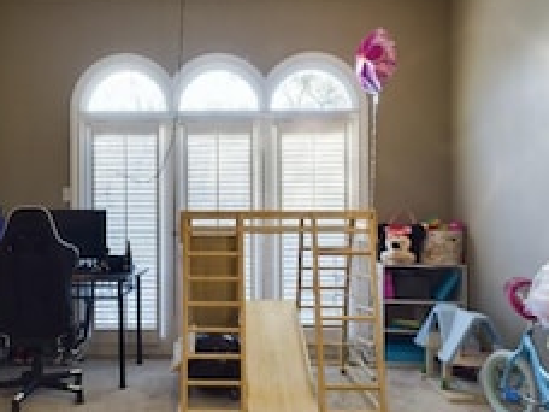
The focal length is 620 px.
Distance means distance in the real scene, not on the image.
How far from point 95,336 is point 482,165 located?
3348mm

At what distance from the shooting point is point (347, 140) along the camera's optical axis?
5.40 m

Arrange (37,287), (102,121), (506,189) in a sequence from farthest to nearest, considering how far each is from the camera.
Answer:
(102,121), (506,189), (37,287)

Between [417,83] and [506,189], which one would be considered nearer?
[506,189]

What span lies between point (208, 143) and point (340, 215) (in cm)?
204

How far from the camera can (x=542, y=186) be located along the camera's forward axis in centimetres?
391

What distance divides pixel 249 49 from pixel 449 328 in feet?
9.04

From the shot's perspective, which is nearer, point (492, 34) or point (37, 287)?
point (37, 287)

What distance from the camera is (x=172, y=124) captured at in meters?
5.22

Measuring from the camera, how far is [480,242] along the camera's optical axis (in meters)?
4.80

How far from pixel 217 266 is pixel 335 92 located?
7.31 ft

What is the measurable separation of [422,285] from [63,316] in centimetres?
290

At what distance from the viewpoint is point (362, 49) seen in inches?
175

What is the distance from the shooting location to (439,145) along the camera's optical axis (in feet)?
17.8

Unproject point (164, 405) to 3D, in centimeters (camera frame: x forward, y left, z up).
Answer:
(371, 70, -126)

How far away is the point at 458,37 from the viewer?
527 cm

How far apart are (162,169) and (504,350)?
295 centimetres

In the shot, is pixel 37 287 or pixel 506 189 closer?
pixel 37 287

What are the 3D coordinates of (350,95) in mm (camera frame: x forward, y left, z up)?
(5408, -594, 900)

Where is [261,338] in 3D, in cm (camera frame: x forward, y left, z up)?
(387, 10, -85)

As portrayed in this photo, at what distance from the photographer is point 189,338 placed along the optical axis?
11.9ft

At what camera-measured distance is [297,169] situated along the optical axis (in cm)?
535

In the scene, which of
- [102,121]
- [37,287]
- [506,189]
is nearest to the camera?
[37,287]
